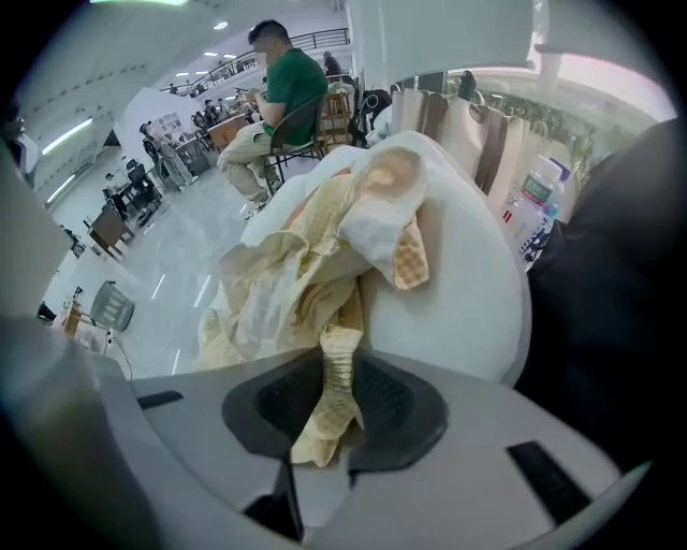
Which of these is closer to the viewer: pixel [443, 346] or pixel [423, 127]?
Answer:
pixel [443, 346]
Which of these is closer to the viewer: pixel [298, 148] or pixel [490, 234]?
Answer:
pixel [490, 234]
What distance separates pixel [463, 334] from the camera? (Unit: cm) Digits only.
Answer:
8.0
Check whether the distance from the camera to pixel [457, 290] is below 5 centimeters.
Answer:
No
